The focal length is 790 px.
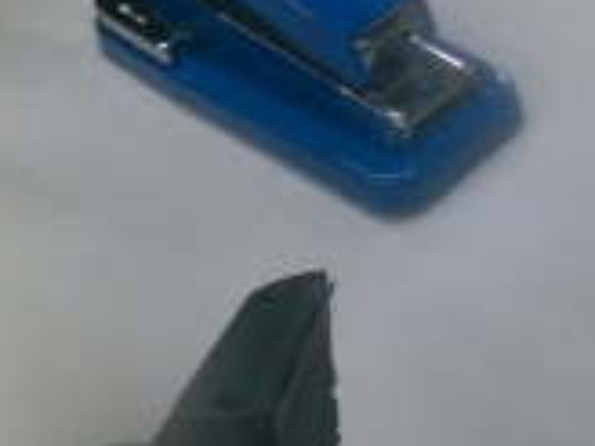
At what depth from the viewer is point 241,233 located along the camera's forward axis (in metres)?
0.191

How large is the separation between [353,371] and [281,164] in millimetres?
66

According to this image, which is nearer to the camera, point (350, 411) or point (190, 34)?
point (350, 411)

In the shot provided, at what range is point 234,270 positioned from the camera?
0.184m

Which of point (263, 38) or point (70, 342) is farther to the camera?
point (263, 38)

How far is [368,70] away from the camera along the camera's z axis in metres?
0.178

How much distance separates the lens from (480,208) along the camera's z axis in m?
0.178

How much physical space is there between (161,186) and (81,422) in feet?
0.218

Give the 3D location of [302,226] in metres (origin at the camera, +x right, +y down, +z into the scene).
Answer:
(0.002, 0.001, 0.188)

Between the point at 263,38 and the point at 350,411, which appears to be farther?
the point at 263,38

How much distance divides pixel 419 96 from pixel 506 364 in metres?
0.067

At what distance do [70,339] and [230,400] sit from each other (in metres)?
0.116

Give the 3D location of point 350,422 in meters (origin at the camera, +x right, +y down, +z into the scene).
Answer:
(0.010, 0.038, 0.150)

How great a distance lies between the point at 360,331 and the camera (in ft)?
0.535

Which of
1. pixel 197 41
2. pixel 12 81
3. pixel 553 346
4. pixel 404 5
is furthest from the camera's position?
pixel 12 81

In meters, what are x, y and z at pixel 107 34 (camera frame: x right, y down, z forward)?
(-0.054, -0.054, 0.248)

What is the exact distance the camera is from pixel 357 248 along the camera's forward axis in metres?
0.179

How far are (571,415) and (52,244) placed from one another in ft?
0.429

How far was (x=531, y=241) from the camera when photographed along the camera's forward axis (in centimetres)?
16.8

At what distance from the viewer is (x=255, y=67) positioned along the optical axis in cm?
21.2

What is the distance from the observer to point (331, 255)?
180 mm

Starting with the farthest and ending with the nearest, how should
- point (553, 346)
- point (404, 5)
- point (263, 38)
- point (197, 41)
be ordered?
point (197, 41) > point (263, 38) > point (404, 5) > point (553, 346)

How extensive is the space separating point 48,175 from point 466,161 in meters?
0.111
